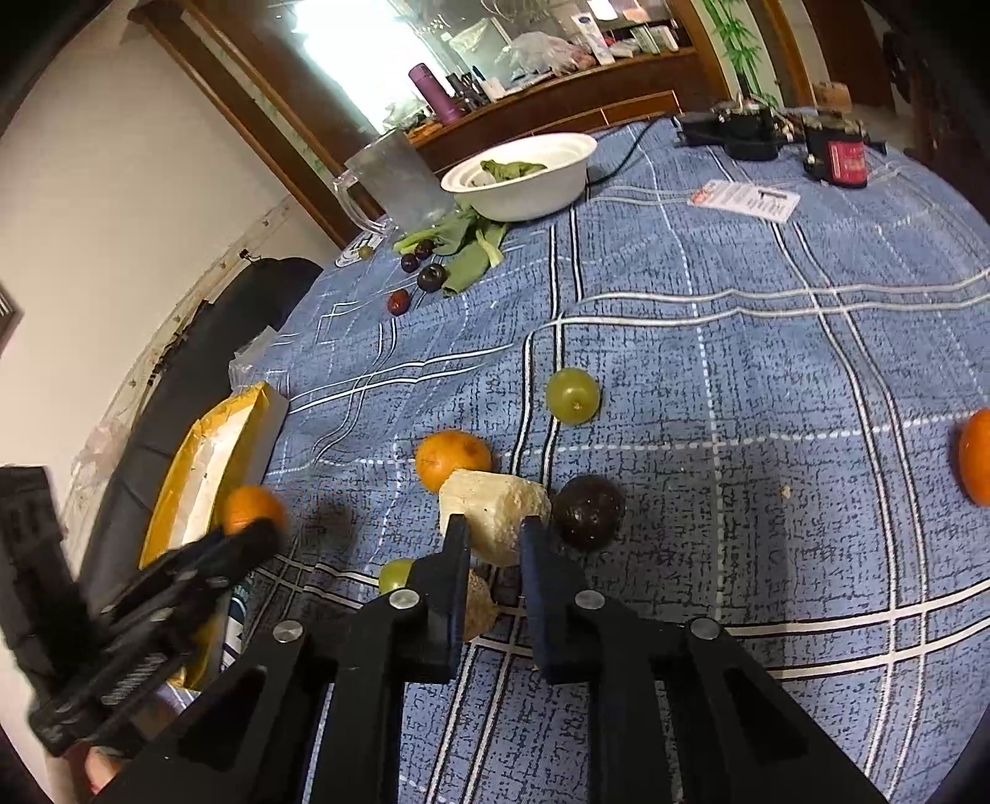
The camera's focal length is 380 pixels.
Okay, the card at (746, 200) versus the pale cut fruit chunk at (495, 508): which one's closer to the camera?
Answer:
pale cut fruit chunk
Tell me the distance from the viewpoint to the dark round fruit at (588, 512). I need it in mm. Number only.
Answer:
121
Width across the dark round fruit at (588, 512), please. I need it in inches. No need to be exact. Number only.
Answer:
1
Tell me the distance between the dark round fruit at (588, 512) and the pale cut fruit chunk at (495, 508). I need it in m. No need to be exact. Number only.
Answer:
0.03
